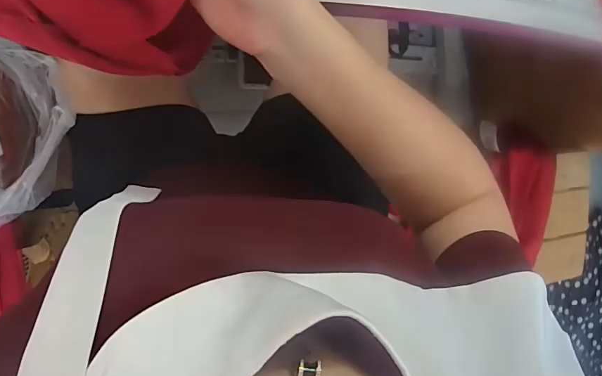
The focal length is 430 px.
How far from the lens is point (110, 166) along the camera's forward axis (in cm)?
53.5

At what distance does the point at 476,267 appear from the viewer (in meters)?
0.30

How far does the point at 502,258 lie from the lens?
0.31 metres

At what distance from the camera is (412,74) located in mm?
1082

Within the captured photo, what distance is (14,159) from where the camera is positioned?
17.83 inches

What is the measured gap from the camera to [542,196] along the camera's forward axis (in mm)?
624

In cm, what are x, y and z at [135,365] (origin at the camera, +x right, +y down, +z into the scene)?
(-6.0, 7.1, 15.1)

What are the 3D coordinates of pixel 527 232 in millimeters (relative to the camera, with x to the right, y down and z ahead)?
(371, 80, 630)

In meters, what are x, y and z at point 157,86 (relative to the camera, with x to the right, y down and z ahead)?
(-0.177, -0.125, 0.504)

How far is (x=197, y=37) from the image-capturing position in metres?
0.31

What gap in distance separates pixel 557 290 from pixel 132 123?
1299mm

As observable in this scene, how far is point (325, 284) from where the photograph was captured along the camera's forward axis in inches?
8.16

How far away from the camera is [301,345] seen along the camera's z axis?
190 millimetres
